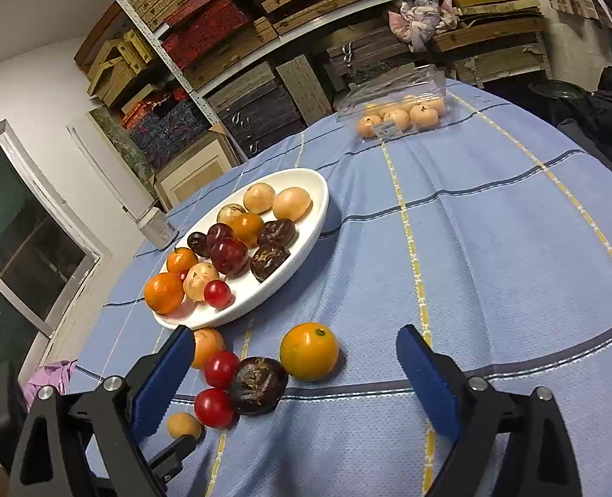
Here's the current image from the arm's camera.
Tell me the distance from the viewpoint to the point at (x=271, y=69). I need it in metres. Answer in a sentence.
Relative to the camera, the point at (x=271, y=69) sits at a depth of 1.124 meters.
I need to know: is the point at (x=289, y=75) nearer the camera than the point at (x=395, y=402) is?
No.
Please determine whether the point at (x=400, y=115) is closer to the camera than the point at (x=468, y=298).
No.
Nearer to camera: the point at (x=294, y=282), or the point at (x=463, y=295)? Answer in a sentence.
From the camera's viewpoint, the closer of the point at (x=294, y=282) and the point at (x=463, y=295) is the point at (x=463, y=295).
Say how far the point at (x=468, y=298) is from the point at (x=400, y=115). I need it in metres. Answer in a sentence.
Going straight from the point at (x=468, y=298) to the point at (x=400, y=115) covers 0.302 meters.
